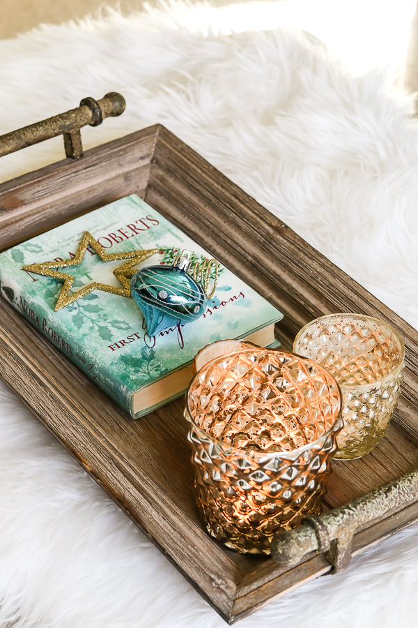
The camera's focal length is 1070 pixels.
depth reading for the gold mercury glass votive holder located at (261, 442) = 0.823 metres
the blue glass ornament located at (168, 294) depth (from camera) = 0.844 metres
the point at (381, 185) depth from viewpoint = 1.150 metres
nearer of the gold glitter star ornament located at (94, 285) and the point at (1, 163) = The gold glitter star ornament located at (94, 285)
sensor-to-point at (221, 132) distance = 1.232 metres
